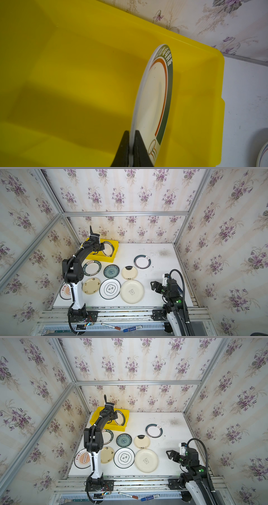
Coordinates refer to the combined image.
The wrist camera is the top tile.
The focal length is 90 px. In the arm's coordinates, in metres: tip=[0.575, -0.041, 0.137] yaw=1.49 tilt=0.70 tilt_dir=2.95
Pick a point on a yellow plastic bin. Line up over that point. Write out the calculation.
Yellow plastic bin: at (86, 58)
Going straight down, the gripper lands at: (126, 120)
Error right in the picture ≈ -0.093 m
Error up in the picture ≈ 0.131 m
Picture right, in the arm's axes = (cos(yaw), sin(yaw)) = (cos(1.49), sin(1.49)) = (0.081, 0.997)
Picture up, in the arm's axes = (-sin(yaw), cos(yaw)) = (-0.997, 0.081)
Move = error right × picture right + error up × picture up = -0.093 × (0.081, 0.997) + 0.131 × (-0.997, 0.081) = (-0.138, -0.082) m
Goal = tip + move = (0.575, -0.041) + (-0.138, -0.082) = (0.437, -0.123) m
Distance to move = √((-0.138)² + (-0.082)²) = 0.161 m
Already lined up (within 0.02 m)? 0.161 ≥ 0.02, so no
